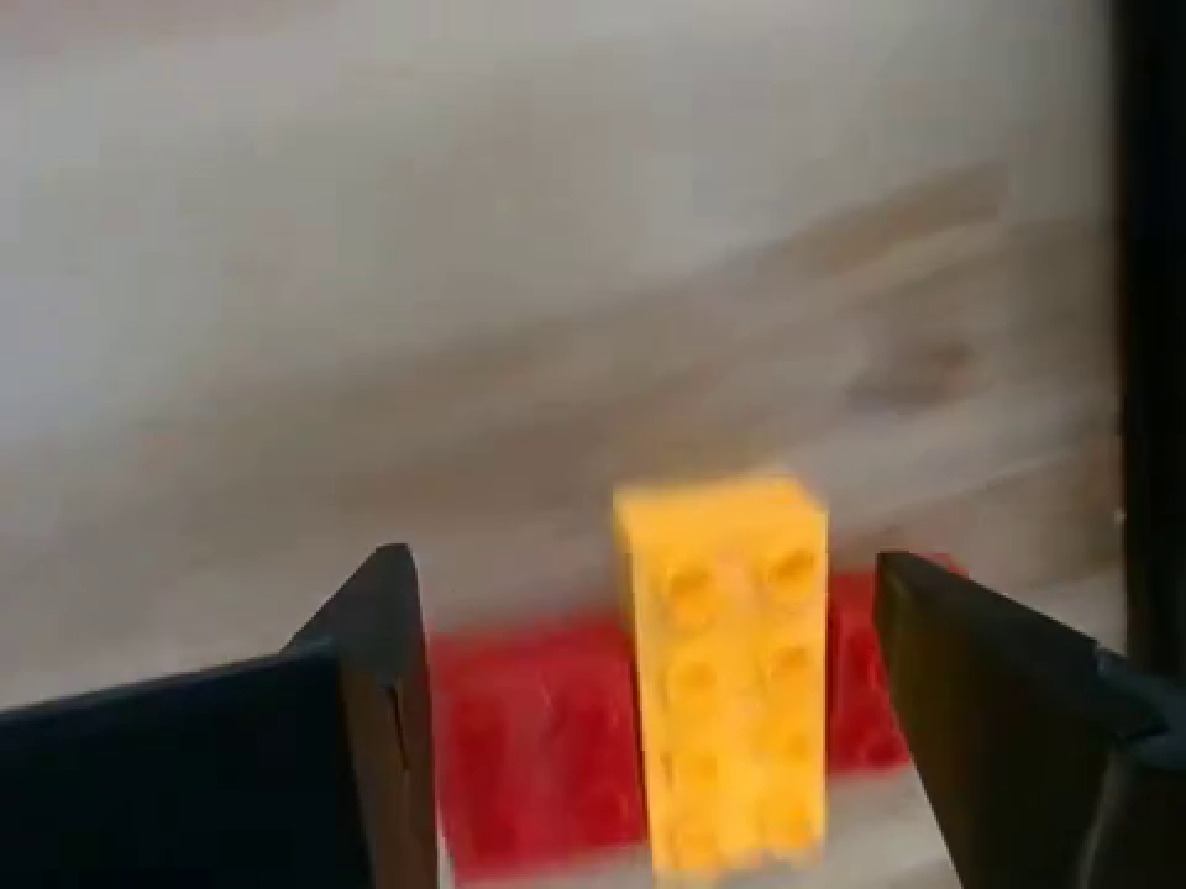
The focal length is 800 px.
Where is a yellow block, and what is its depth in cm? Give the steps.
Position in the image: (727, 539)
Endpoints: (637, 685), (824, 668)
Size in pixels = sqrt((824 - 637)^2 + (685 - 668)^2) = 188 px
Physical size ≈ 3.2 cm
Depth = focal length * physical size / size in pixels = 800 * 3.2 / 188 = 13.6 cm
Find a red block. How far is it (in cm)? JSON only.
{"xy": [534, 692], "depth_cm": 12.5}
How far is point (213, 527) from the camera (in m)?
0.124
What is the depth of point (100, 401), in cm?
11.6
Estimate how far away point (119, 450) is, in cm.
11.8
